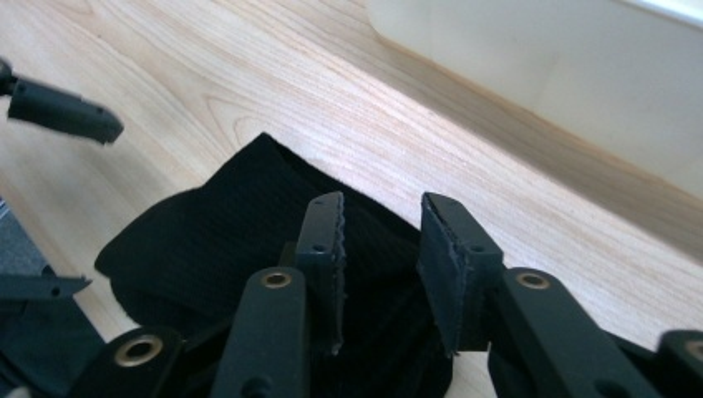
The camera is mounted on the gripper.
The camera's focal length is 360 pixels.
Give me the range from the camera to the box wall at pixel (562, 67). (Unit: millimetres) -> That's 128 millimetres.
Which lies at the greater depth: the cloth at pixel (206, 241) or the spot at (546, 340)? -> The cloth at pixel (206, 241).
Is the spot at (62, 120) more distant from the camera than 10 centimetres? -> yes
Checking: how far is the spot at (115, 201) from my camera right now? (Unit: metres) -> The depth is 0.203 metres.
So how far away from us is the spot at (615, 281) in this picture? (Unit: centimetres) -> About 14.1 centimetres from the camera.
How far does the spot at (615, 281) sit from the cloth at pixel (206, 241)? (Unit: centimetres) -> Straight line: 16.1 centimetres.
